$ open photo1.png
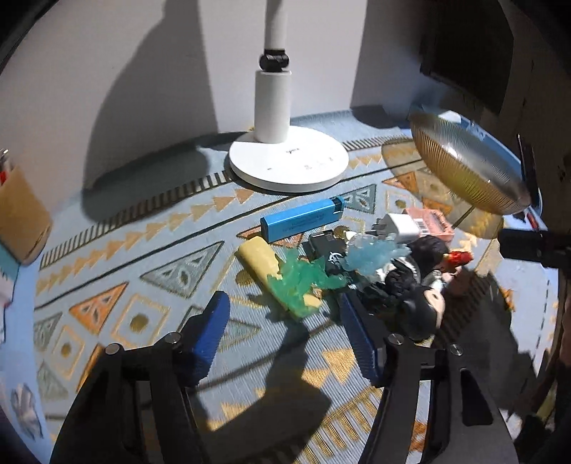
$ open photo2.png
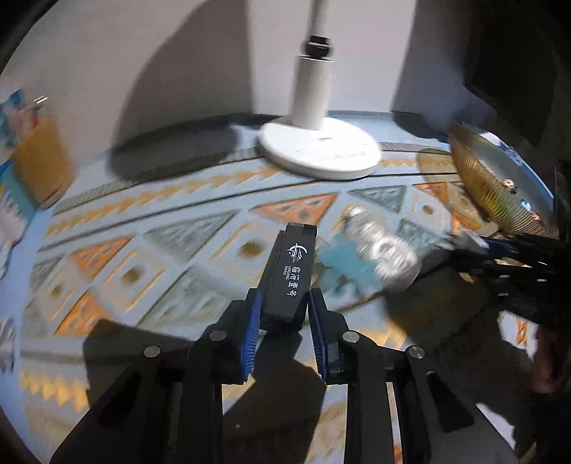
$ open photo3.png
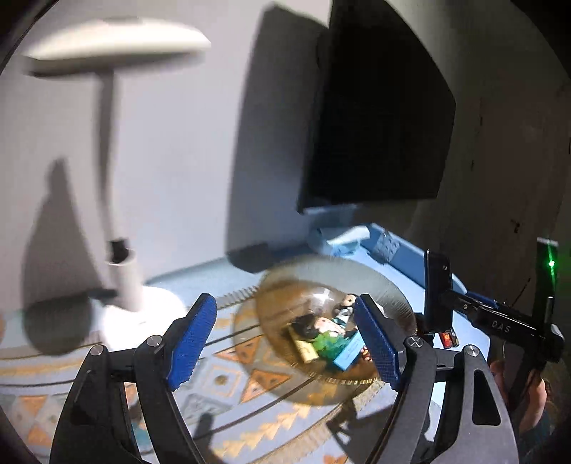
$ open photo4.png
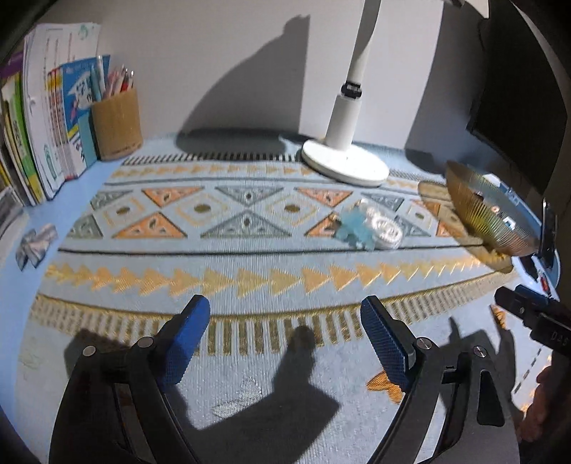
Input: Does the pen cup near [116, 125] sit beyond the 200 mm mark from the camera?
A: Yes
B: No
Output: A
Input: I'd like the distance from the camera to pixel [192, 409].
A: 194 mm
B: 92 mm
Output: B
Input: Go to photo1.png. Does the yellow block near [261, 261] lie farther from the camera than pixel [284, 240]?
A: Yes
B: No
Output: B
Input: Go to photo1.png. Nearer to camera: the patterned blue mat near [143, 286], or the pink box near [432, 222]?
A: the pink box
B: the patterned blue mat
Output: B
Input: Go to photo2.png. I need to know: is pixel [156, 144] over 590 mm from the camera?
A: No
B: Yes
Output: A
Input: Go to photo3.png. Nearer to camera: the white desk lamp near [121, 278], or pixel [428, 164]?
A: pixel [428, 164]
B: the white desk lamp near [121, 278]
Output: B
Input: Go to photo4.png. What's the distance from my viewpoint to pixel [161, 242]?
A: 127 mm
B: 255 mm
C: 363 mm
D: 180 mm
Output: D
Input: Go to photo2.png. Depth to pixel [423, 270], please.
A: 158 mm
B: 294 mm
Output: A
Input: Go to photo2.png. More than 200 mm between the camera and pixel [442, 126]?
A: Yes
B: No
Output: A
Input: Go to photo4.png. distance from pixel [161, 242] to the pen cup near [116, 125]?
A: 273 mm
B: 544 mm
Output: A
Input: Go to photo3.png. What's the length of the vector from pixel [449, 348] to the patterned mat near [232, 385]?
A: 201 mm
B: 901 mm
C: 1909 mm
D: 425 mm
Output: D
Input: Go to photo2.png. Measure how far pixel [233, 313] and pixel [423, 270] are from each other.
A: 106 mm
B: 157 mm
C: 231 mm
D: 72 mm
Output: B
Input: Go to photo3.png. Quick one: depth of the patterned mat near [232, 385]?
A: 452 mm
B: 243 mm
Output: B
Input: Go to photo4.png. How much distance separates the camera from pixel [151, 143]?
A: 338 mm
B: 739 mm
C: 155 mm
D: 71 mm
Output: A
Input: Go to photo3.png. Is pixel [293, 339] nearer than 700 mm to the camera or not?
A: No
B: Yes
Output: B
